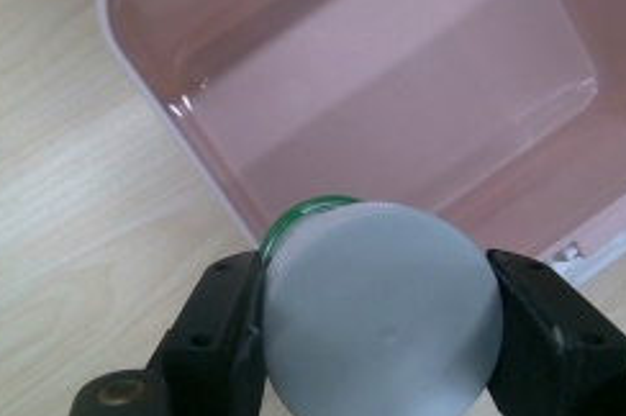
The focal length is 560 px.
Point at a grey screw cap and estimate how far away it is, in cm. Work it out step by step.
Location: (380, 324)
Edges: (255, 322), (501, 322)
Size in the image = 501 - 255 = 246 px
Actual size ~ 3.9 cm
Distance = focal length * actual size / size in the image = 560 * 3.9 / 246 = 8.9 cm
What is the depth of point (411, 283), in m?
0.086
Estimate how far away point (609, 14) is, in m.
0.284
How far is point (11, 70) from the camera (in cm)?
27.4
